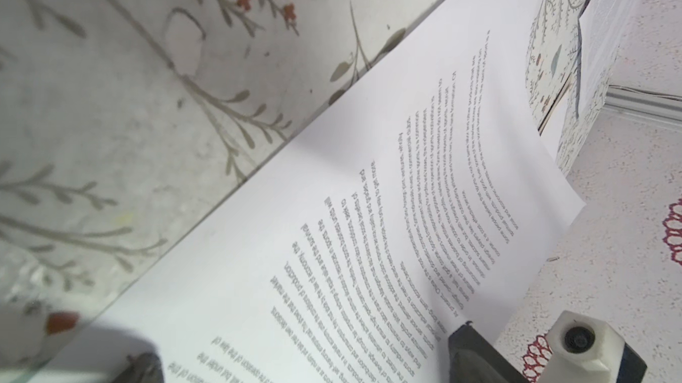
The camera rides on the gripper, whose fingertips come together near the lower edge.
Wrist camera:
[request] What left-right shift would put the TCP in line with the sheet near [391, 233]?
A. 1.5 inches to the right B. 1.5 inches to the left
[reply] A
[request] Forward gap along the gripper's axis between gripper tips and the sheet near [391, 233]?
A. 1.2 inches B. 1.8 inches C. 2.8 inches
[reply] C
